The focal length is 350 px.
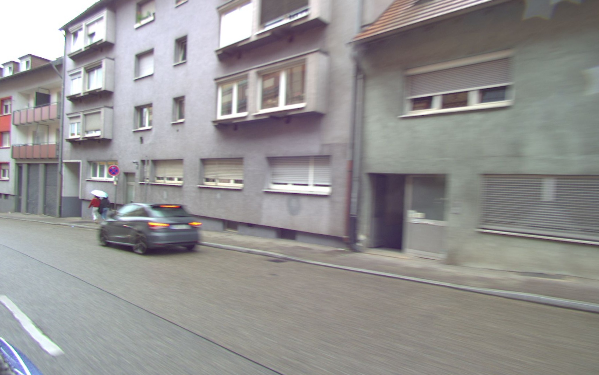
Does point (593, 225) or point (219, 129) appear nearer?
point (593, 225)

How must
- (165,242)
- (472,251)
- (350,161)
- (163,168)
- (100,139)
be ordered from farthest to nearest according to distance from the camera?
(100,139) → (163,168) → (350,161) → (165,242) → (472,251)

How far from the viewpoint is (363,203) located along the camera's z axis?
31.9 ft

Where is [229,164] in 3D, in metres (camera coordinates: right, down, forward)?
(-2.85, -0.93, 14.21)

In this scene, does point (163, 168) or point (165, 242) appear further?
point (163, 168)

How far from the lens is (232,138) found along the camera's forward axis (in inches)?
541

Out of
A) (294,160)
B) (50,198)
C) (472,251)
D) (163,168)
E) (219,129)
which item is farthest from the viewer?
(50,198)

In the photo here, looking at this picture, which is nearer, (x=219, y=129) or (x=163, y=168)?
(x=219, y=129)

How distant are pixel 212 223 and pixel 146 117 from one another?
470 inches

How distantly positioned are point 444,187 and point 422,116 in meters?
1.78

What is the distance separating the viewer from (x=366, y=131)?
31.7 feet

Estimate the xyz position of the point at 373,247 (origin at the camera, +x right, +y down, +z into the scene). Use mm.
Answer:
(2135, 1656, 9989)

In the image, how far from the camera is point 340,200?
404 inches

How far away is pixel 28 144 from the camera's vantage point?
29815 millimetres

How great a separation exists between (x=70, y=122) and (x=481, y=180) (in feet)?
81.9

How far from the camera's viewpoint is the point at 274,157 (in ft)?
41.3

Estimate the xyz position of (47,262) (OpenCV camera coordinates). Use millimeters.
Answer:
(-5781, 1662, 7980)

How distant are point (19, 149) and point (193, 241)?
28412mm

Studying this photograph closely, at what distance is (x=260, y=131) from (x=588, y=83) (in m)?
9.23

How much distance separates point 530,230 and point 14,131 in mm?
36860

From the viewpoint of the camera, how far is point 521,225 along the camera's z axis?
7.22m

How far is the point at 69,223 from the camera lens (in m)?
19.8

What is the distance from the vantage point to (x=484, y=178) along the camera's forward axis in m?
7.69
